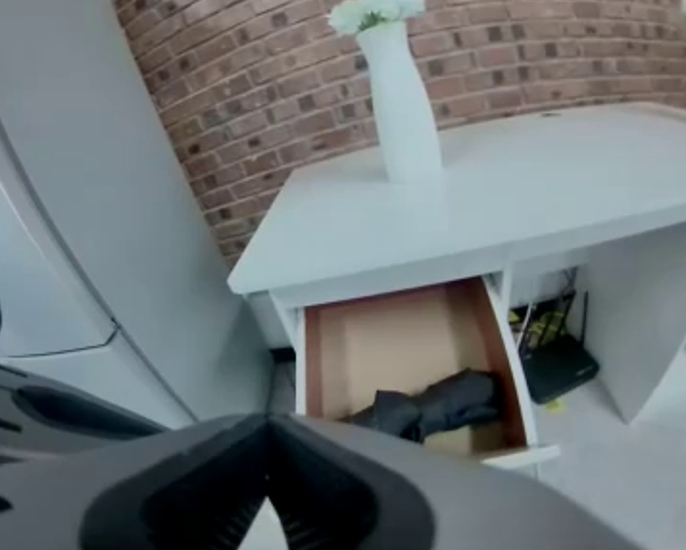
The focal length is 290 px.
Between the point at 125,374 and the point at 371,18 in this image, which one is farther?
the point at 125,374

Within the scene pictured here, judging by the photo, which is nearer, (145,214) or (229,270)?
(145,214)

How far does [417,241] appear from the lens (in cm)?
31.8

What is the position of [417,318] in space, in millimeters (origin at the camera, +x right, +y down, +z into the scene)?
(134, 76, 524)

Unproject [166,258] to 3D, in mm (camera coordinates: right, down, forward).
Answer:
(-414, -38, 601)

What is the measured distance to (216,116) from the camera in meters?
0.725

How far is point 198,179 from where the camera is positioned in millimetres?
822

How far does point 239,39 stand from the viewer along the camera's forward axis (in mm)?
618

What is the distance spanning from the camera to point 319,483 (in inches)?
2.94

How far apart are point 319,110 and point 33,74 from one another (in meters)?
0.677

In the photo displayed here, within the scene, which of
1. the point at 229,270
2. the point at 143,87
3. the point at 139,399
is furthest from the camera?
the point at 229,270

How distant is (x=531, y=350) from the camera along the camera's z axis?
3.161 feet

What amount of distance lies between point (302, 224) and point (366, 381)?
28.1 centimetres

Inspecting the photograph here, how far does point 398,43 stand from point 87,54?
648 mm

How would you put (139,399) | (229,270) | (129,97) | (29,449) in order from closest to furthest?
(29,449) < (139,399) < (129,97) < (229,270)

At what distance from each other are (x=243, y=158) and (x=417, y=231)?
67.1cm

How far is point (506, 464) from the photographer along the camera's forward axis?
26.1cm

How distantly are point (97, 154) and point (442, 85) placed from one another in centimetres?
87.1

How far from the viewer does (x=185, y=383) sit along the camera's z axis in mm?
575

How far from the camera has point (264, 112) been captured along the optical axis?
734 millimetres

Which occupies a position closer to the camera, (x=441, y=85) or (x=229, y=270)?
(x=441, y=85)

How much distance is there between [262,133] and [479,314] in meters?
0.714

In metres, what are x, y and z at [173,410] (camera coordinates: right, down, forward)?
(-0.345, 0.296, 0.515)
